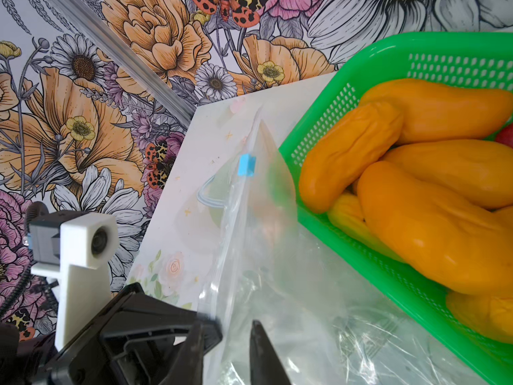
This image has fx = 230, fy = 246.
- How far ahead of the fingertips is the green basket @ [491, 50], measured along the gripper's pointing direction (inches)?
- 9 in
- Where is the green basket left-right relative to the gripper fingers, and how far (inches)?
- Right by 11 in
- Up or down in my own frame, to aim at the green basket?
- Up
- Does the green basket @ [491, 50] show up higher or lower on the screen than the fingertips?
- Higher
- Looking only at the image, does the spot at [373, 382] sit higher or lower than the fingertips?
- Lower
